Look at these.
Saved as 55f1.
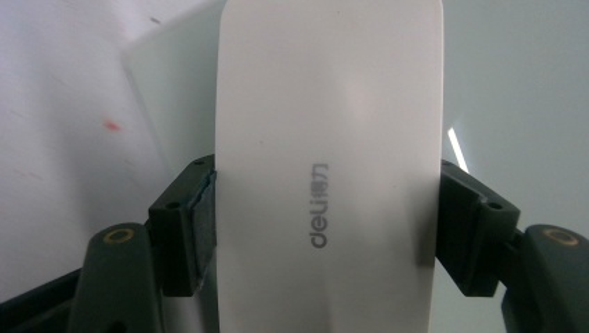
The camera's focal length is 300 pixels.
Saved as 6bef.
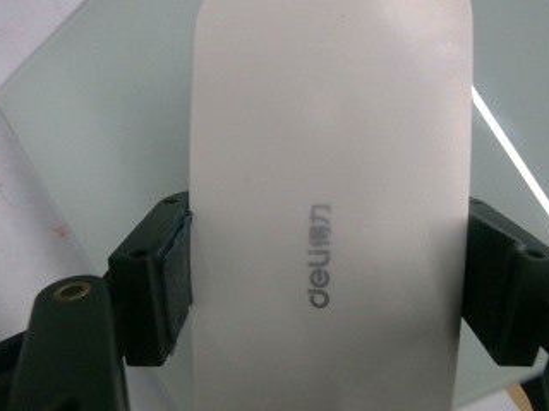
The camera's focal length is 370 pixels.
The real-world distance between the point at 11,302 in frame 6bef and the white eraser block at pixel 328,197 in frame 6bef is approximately 13.1 centimetres.
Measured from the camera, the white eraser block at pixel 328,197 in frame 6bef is 8.3 centimetres away.
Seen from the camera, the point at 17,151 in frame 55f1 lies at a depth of 8.5 centimetres.
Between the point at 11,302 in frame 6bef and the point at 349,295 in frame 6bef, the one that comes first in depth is the point at 349,295 in frame 6bef.
